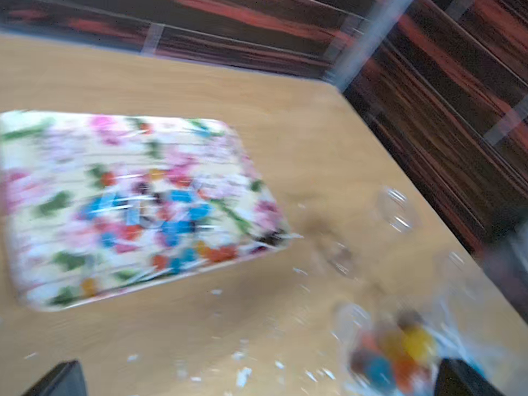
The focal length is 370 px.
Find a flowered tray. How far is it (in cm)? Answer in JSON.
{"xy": [136, 201], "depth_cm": 39.2}
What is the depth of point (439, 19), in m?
0.758
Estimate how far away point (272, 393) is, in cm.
34.0
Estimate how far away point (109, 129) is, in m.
0.440
